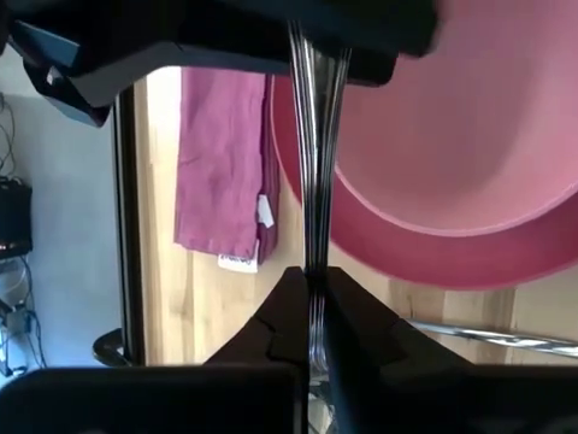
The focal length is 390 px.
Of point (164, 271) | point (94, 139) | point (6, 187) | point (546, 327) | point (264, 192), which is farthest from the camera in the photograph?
point (6, 187)

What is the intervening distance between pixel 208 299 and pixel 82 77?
1.159ft

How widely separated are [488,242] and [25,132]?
2.94 metres

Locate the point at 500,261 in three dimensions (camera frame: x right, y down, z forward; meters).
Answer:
(0.132, 0.027, 0.243)

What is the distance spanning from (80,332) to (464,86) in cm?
275.7

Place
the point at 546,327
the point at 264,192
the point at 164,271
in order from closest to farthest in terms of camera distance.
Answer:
the point at 546,327
the point at 264,192
the point at 164,271

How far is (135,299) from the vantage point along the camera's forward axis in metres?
0.50

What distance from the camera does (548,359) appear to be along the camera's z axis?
10.09 inches

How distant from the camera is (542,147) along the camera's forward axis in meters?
0.21

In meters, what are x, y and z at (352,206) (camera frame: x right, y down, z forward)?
(0.049, -0.008, 0.305)

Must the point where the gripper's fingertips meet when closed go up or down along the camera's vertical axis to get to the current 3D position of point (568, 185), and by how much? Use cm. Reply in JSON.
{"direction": "up", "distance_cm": 3.4}

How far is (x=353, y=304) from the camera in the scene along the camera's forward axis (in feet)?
0.26

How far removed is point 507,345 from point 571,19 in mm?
202

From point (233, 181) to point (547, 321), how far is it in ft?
0.90

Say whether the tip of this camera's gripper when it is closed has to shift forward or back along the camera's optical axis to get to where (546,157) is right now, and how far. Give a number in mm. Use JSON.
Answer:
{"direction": "forward", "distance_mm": 97}

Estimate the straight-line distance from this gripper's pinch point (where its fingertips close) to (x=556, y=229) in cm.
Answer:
18.9

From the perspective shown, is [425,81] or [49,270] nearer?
[425,81]

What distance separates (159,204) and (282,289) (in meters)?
0.40

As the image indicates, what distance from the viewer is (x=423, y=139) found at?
0.850ft

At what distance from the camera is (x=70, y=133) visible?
7.206 feet

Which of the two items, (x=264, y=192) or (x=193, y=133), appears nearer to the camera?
(x=264, y=192)

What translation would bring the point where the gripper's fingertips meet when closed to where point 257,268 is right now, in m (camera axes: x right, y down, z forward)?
(-0.039, 0.028, 0.253)

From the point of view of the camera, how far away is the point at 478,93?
0.25m

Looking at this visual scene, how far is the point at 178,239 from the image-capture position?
16.26 inches

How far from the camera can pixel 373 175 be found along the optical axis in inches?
9.33

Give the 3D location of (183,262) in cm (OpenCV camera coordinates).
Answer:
(-12.3, 5.2, 45.0)

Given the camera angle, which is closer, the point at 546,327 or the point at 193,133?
the point at 546,327
